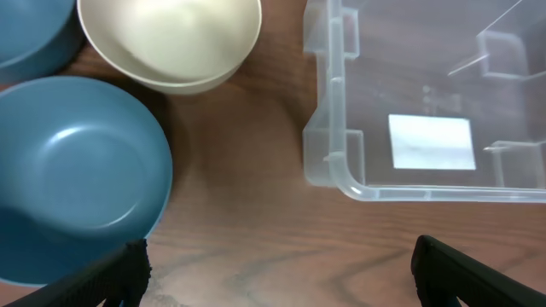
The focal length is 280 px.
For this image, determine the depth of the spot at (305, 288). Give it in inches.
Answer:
About 12.0 inches from the camera.
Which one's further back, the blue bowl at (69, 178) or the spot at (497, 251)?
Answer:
My answer is the spot at (497, 251).
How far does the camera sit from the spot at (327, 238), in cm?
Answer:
Approximately 32.0 centimeters.
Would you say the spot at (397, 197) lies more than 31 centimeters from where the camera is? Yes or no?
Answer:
no
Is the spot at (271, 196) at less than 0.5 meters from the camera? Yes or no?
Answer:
yes
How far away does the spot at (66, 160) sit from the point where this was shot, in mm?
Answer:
Its depth is about 273 millimeters.
